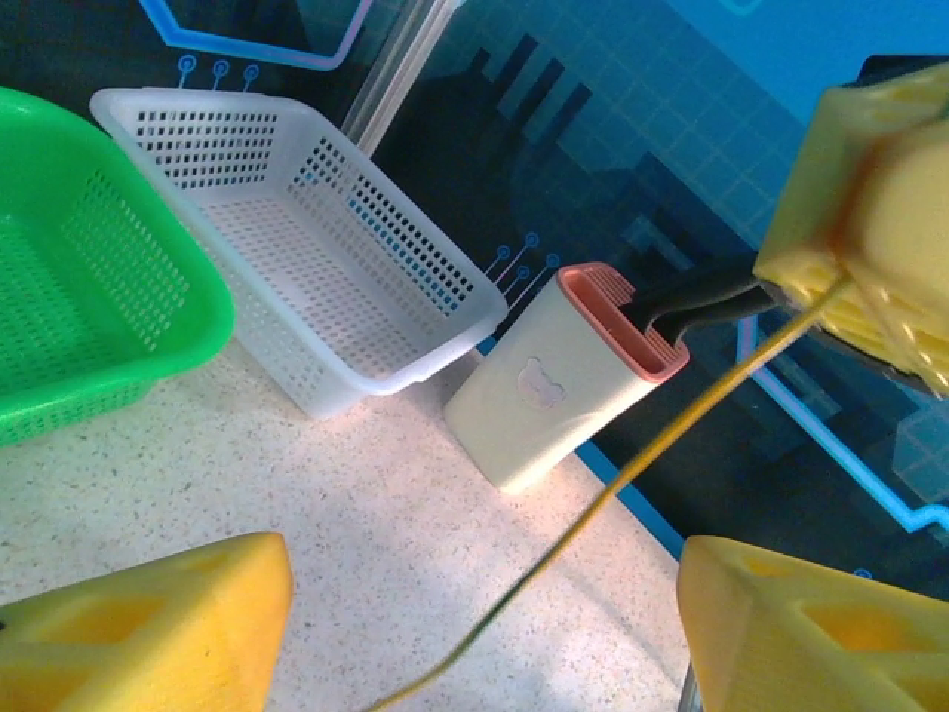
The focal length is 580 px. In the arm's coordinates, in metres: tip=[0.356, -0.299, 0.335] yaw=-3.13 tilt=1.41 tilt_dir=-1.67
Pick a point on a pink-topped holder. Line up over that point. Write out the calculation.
Pink-topped holder: at (556, 380)
Where the gripper would land: below the picture
Error right in the picture ≈ 0.193 m
Error up in the picture ≈ 0.339 m
Picture right, in the arm's axes = (cos(yaw), sin(yaw)) = (cos(-3.13), sin(-3.13)) = (-1.000, -0.012)
Picture up, in the arm's axes = (-sin(yaw), cos(yaw)) = (0.012, -1.000)
Move = error right * picture right + error up * picture up = 0.193 * (-1.000, -0.012) + 0.339 * (0.012, -1.000) = (-0.189, -0.341) m
Goal = tip + move = (0.356, -0.299) + (-0.189, -0.341) = (0.167, -0.640) m
Length of the move = sqrt((-0.189)^2 + (-0.341)^2) = 0.390 m
Lined up before moving (within 0.02 m)? 0.390 >= 0.02, so no
